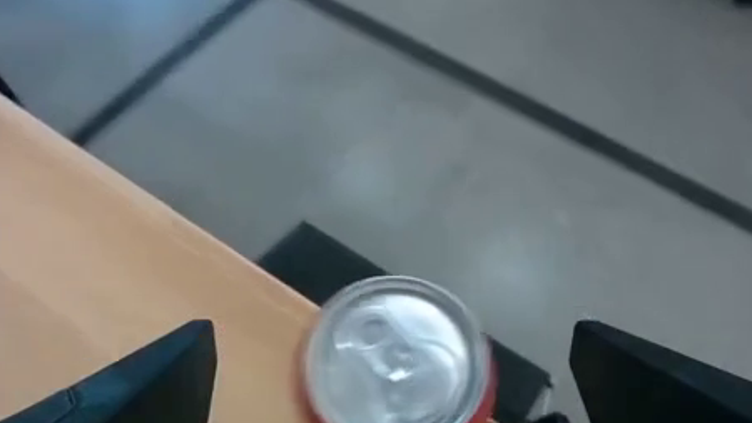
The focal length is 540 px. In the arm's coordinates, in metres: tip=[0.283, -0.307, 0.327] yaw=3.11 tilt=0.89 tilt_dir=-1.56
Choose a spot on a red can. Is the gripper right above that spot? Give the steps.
Red can: at (398, 378)
Spot straight below the gripper: (402, 417)
Offset right in the image ~ 0.000 m
Offset up in the image ~ 0.011 m
Image right, in the arm's axes = (cos(yaw), sin(yaw)) = (cos(3.11), sin(3.11)) = (-1.000, 0.032)
Image up, in the arm's axes = (-sin(yaw), cos(yaw)) = (-0.032, -1.000)
Move = offset right * image right + offset up * image up = 0.000 * (-1.000, 0.032) + 0.011 * (-0.032, -1.000) = (0.000, -0.011) m
New position = tip + move = (0.283, -0.307) + (0.000, -0.011) = (0.283, -0.318) m
Distance to move = sqrt(0.000**2 + (-0.011)**2) = 0.011 m
Lined up (within 0.02 m)? 0.011 < 0.02, so yes
